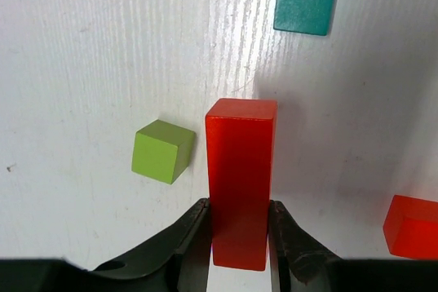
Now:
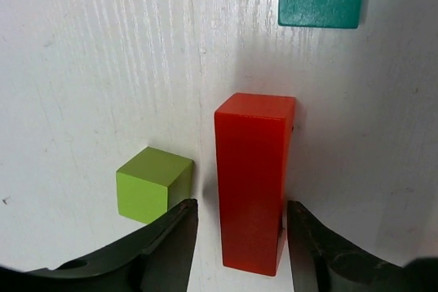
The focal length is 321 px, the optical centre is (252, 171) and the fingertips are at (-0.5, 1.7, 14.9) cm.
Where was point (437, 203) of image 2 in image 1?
[378, 169]
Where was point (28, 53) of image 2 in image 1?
[64, 36]
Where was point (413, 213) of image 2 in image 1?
[360, 177]
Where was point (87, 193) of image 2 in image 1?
[95, 160]
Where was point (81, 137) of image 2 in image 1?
[99, 109]
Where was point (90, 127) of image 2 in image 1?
[109, 101]
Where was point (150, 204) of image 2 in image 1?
[159, 165]
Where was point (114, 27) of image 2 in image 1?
[144, 21]
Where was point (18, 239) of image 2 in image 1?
[15, 206]
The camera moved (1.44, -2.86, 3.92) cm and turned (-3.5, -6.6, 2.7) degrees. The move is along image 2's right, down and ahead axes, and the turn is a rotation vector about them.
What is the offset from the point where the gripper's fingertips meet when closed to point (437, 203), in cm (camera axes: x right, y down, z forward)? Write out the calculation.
Match in image 1: (378, 169)
Lens distortion: small
Without the rotation = (378, 169) rotated by (3.5, 6.6, -2.7) degrees = (423, 142)
Parallax in y = 142 − 203 = -61 px
Pixels from centre = 142 − 171 = -29 px
Depth = (focal length × move down − pixels from centre × move ahead) ÷ parallax = (321 × (-2.86) − (-29) × 3.92) ÷ (-61) = (-918.06 − (-113.68)) ÷ (-61) = -804.38 ÷ (-61) = 13.2 cm
Right of the camera = (x − centre x) × depth ÷ focal length = (437 − 252) × 13.2 ÷ 321 = 7.6 cm
Down from the camera = (y − centre y) × depth ÷ focal length = (203 − 171) × 13.2 ÷ 321 = 1.3 cm
Offset = (right, down, depth) − fingertips = (7.6, 1.3, 13.2) − (-0.5, 1.7, 14.9) = (8.1, -0.4, -1.7) cm
Would the fingertips close on that exact spot? no
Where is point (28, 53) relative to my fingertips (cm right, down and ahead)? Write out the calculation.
Match in image 1: (64, 36)
Lens distortion: small
Without the rotation = (64, 36) rotated by (3.5, 6.6, -2.7) degrees = (100, 29)
Parallax in x = 100 − 28 = 72 px
Pixels from centre = 100 − 252 = -152 px
Depth = (focal length × move right − pixels from centre × move ahead) ÷ parallax = (321 × 1.44 − (-152) × 3.92) ÷ 72 = (462.24 − (-595.84)) ÷ 72 = 1058.08 ÷ 72 = 14.7 cm
Right of the camera ≈ -10.4 cm
Down from the camera ≈ -5.5 cm
Offset = (right, down, depth) − fingertips = (-10.4, -5.5, 14.7) − (-0.5, 1.7, 14.9) = (-9.9, -7.2, -0.2) cm
Would the fingertips close on that exact spot? no
